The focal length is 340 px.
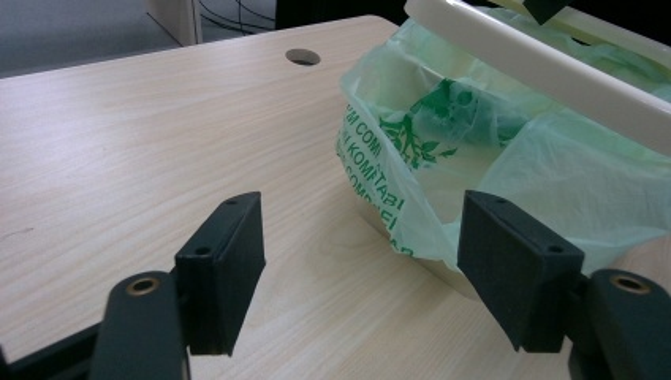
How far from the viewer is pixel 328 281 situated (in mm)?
252

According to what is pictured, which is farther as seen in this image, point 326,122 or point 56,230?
point 326,122

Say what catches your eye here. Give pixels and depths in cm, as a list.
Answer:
- bag (442, 135): 18.8 cm

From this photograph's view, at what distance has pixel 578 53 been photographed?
253mm

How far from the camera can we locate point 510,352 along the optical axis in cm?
24.0

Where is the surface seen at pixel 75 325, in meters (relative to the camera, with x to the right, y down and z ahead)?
(-0.154, 0.080, 0.201)

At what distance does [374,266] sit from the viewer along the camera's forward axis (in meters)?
0.268

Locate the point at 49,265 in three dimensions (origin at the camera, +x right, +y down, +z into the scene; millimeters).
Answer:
(-186, 49, 222)

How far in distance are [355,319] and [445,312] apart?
0.227 feet

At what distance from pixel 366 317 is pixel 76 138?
0.291m

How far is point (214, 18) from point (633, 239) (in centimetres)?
217.9

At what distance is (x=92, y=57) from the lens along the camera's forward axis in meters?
1.534

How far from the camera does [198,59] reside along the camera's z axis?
1.411ft

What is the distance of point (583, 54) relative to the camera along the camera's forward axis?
0.252 metres

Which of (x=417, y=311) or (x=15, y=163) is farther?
(x=15, y=163)

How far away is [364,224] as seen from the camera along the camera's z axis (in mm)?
296

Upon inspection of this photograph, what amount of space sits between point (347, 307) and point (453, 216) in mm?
100

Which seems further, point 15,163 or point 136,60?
point 136,60
